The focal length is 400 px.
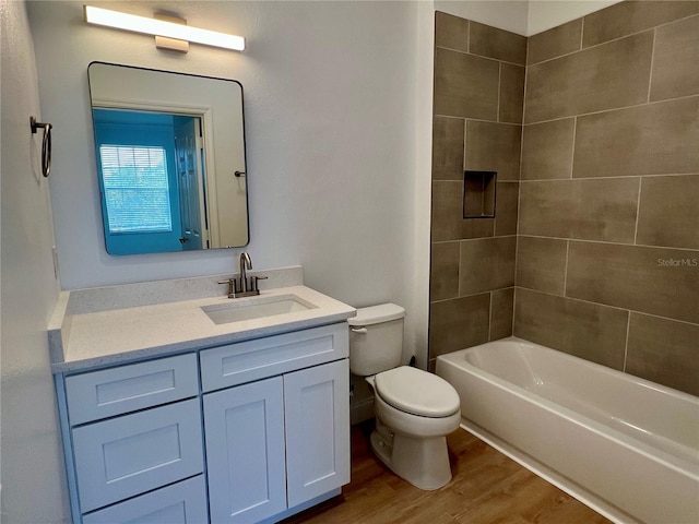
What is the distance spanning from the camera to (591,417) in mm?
2248

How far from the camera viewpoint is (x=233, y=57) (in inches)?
71.0

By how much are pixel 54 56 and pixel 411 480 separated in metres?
2.33

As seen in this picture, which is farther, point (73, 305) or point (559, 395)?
point (559, 395)

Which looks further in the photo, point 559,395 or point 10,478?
point 559,395

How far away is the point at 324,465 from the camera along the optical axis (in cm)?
170

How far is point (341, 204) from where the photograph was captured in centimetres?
219

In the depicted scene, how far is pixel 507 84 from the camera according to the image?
8.34 feet

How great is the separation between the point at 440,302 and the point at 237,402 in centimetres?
144

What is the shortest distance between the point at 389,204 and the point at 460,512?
5.19 ft

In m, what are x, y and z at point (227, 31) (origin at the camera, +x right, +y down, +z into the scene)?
(-0.54, -1.02, 1.78)

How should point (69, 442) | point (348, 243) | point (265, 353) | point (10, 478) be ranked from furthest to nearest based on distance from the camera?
1. point (348, 243)
2. point (265, 353)
3. point (69, 442)
4. point (10, 478)

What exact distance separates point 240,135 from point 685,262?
2.23 m

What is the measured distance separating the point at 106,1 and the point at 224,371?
1472 millimetres

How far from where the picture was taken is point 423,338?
2.52 meters

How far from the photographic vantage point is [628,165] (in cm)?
214

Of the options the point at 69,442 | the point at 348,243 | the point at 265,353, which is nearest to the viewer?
the point at 69,442

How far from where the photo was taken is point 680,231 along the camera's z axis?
1966 mm

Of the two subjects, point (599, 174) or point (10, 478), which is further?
point (599, 174)

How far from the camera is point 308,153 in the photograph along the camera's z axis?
2.05 m

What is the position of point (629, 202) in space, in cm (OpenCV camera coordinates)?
(150, -32, 215)

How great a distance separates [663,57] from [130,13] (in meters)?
2.43

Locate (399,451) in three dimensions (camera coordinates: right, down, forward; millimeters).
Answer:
(247, 941, 1995)
